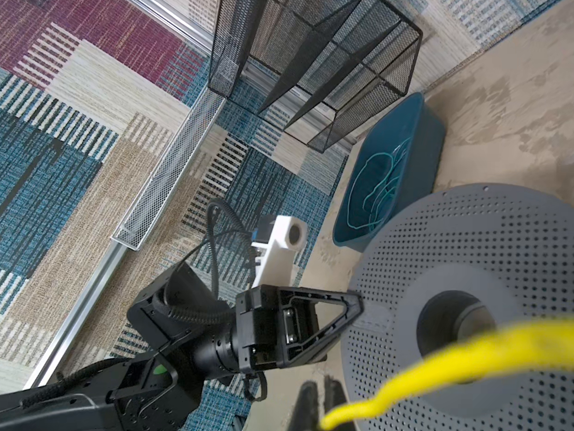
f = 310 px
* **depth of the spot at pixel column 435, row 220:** 0.233 m.
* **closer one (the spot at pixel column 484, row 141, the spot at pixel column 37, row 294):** The spot at pixel column 484, row 141.
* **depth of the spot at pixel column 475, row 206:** 0.213 m.
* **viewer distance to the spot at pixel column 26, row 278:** 0.666 m.
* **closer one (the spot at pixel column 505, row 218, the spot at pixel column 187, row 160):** The spot at pixel column 505, row 218.
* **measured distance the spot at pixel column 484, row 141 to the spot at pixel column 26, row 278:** 0.837 m.
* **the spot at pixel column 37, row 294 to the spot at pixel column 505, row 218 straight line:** 0.804 m.
